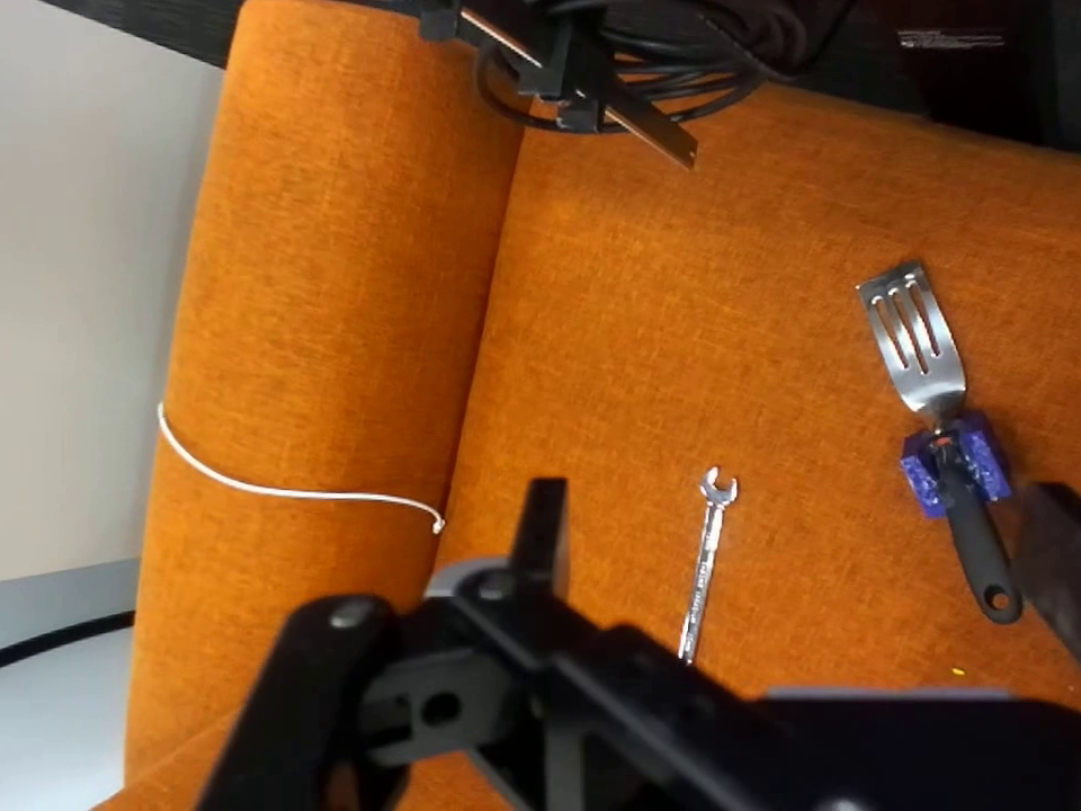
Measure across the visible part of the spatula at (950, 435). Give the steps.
True span ≈ 21.9 cm
Opposite edges: (889, 271), (1018, 616)
Span in pixels = √((1018 - 889)² + (616 - 271)²) = 368 px
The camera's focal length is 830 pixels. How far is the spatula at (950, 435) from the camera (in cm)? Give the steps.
Depth = focal length · true span / span in pixels = 830 · 21.9 / 368 = 49.4 cm
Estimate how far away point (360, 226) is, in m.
0.646
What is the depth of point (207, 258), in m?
0.680
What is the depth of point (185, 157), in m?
0.728
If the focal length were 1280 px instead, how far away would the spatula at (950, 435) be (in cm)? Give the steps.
Depth = focal length · true span / span in pixels = 1280 · 21.9 / 368 = 76.2 cm
